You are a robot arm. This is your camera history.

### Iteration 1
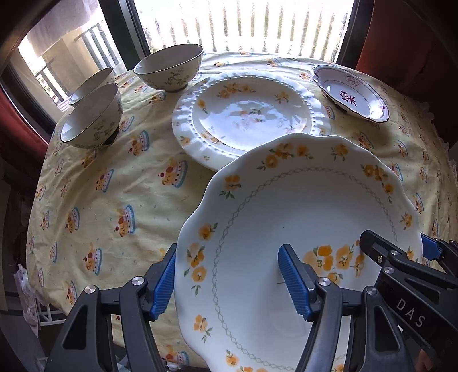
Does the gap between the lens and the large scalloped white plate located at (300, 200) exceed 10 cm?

Yes

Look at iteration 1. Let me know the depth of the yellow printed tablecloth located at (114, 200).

20.0 cm

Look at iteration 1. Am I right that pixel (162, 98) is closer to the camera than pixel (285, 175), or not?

No


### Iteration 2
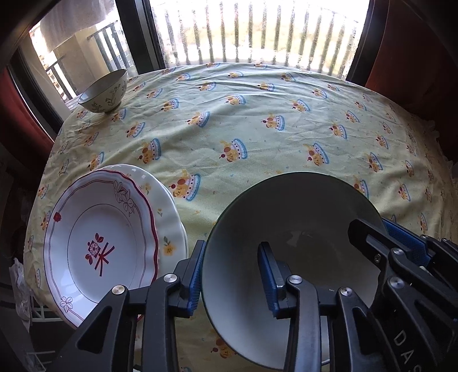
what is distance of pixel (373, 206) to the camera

9.2 cm

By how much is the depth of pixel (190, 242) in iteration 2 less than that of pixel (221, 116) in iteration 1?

4.9 cm

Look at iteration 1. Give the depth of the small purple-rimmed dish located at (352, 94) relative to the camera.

25.5 cm

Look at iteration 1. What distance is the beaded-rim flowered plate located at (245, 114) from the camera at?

23.0 cm

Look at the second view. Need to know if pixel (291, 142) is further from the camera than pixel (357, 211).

Yes

